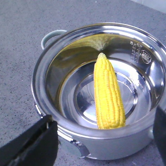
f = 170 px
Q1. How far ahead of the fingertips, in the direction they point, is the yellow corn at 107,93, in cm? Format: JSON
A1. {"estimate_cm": 17.4}

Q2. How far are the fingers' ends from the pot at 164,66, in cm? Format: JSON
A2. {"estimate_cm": 20.6}

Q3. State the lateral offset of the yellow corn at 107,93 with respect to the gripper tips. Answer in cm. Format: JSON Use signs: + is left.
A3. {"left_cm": -0.7}

